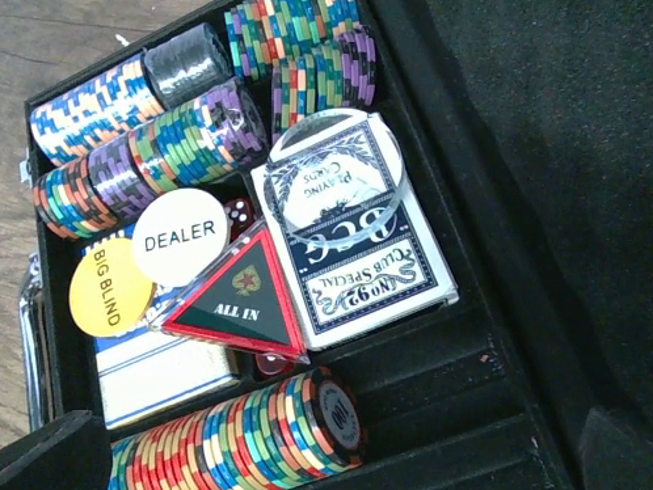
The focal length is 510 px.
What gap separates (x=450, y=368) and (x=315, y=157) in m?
0.106

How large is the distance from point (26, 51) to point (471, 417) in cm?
37.4

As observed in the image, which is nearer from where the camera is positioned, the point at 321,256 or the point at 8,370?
the point at 321,256

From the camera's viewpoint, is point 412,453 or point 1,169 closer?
point 412,453

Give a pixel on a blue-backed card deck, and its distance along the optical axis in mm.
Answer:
(358, 239), 211 mm

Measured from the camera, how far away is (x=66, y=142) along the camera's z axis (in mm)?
270

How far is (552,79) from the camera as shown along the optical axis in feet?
0.522

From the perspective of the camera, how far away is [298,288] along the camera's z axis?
0.215m

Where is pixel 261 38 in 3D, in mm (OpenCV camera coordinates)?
(-31, -99, 248)

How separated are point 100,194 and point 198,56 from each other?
0.083 m

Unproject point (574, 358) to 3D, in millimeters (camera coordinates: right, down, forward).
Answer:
(81, 37, 163)

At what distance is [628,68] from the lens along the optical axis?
0.129 meters

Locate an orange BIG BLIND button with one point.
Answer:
[109,287]

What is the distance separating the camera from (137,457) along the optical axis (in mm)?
199

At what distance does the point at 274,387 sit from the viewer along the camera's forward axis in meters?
0.199

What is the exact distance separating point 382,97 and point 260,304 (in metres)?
0.108

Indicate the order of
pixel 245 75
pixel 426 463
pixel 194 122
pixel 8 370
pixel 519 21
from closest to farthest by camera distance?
1. pixel 519 21
2. pixel 426 463
3. pixel 194 122
4. pixel 245 75
5. pixel 8 370

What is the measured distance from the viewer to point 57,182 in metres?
0.252

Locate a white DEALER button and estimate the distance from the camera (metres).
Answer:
(175, 239), 0.235 metres

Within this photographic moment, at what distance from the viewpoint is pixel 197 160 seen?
0.241 m
